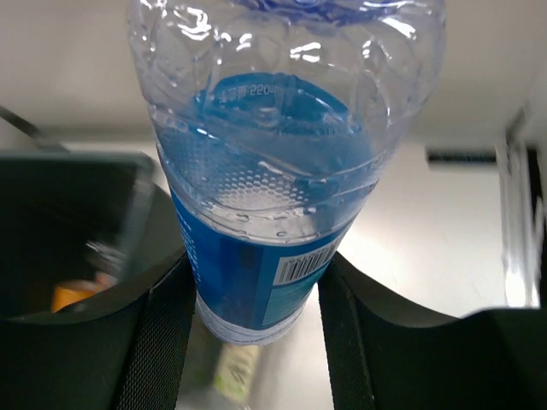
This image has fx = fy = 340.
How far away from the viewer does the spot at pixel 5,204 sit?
45.2 centimetres
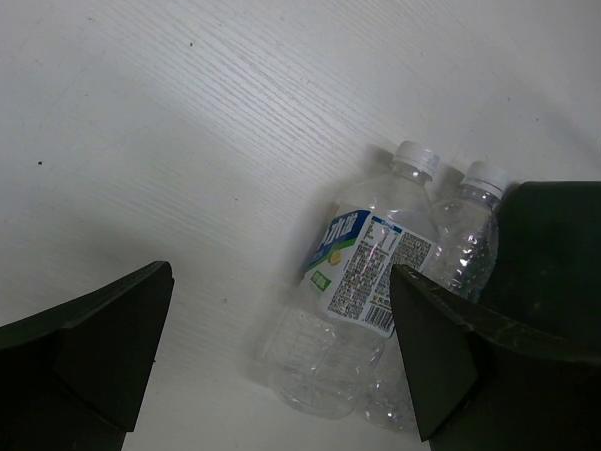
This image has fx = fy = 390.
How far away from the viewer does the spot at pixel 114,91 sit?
24.3 centimetres
